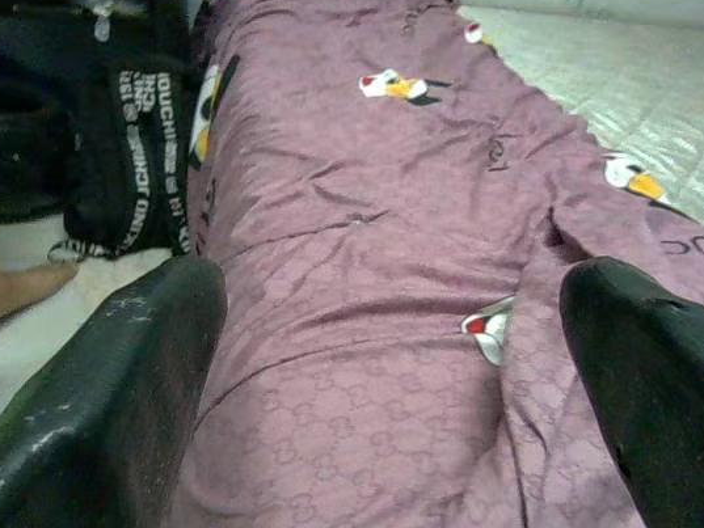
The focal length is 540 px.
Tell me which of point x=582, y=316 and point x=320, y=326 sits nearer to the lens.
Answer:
point x=582, y=316
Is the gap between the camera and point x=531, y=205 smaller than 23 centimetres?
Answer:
no
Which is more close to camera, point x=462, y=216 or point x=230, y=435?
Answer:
point x=230, y=435
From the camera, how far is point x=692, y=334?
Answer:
6.6 centimetres
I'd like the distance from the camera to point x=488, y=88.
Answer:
74.7 centimetres
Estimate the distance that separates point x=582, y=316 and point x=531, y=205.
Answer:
42.7 centimetres
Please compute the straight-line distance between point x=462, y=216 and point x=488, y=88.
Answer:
36.1 centimetres
